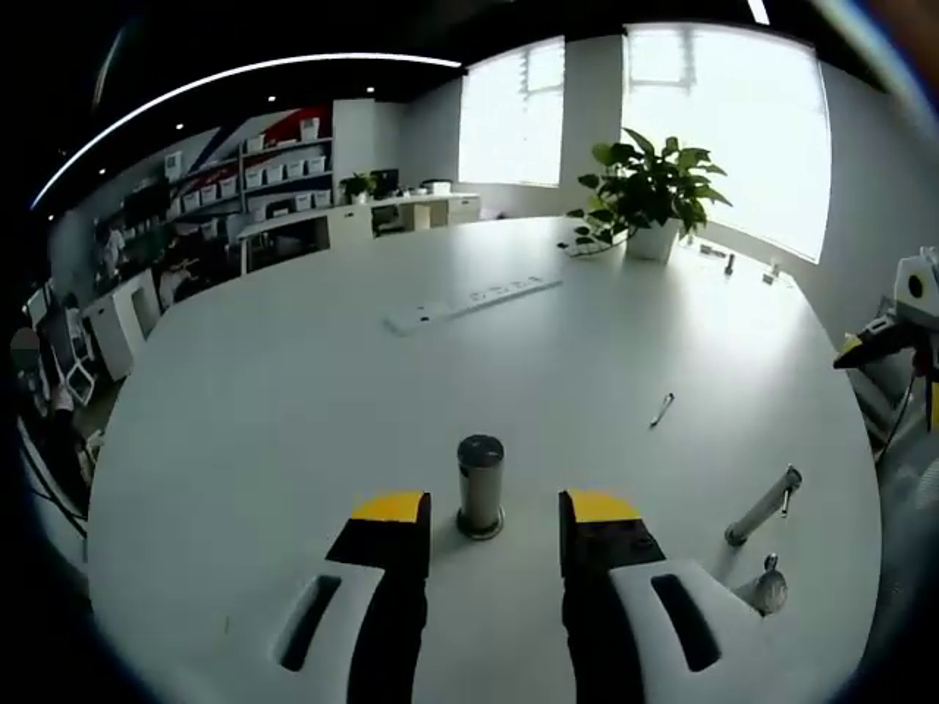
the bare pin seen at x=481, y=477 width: 1.8cm
